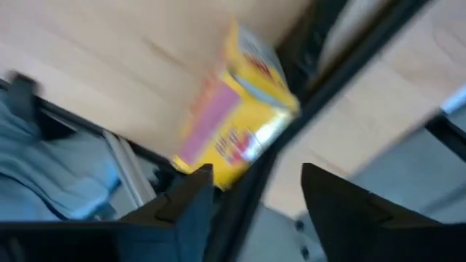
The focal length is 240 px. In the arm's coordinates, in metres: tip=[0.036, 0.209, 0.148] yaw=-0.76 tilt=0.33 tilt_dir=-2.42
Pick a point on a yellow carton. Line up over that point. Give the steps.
Yellow carton: pixel (233, 124)
Spot straight below the gripper: (255, 137)
Gap right in the picture ≈ -0.012 m
Gap up in the picture ≈ 0.008 m
Picture right, in the arm's axes = (cos(yaw), sin(yaw)) = (cos(-0.76), sin(-0.76)) = (0.725, -0.689)
Picture up, in the arm's axes = (-sin(yaw), cos(yaw)) = (0.689, 0.725)
Move = gap right × picture right + gap up × picture up = -0.012 × (0.725, -0.689) + 0.008 × (0.689, 0.725) = (-0.003, 0.014) m
Goal = tip + move = (0.036, 0.209) + (-0.003, 0.014) = (0.033, 0.223) m
Distance to move = √((-0.003)² + 0.014²) = 0.014 m
Lined up before the move (within 0.02 m)? 0.014 < 0.02, so yes
